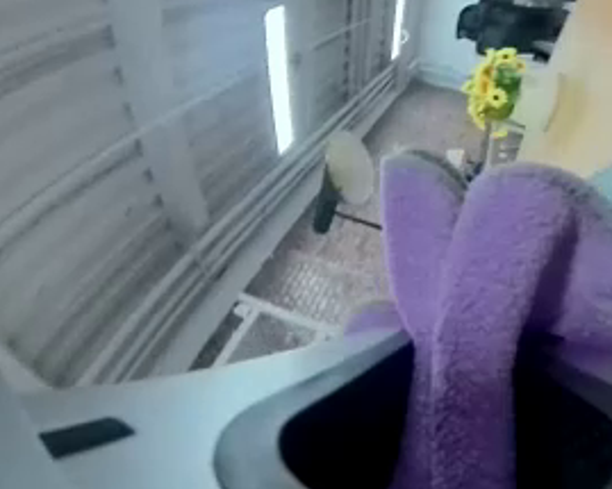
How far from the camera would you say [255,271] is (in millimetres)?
3391

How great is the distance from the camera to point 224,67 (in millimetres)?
2857

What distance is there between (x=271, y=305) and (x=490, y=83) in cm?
204.0

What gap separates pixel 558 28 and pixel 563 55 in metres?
1.601

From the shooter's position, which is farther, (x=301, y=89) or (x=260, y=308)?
(x=301, y=89)

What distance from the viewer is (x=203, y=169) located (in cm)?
318.0

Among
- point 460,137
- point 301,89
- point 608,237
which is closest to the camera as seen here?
point 608,237

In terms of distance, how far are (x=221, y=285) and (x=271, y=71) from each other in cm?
186.8

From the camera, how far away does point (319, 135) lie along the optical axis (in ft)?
13.427

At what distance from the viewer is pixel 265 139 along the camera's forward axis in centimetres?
378.8

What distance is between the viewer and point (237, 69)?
300.1 centimetres

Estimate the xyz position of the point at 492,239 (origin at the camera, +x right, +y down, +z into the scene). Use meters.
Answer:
(0.045, 0.000, 0.077)

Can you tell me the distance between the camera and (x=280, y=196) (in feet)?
12.487

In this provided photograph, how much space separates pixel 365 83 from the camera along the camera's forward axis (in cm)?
474.8

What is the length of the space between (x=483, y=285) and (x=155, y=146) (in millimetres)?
2747

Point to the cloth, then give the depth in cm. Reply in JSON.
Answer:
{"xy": [476, 315], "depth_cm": 7.8}

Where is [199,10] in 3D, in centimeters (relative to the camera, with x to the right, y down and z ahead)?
(-93.4, -165.5, 235.0)

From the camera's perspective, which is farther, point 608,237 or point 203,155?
point 203,155
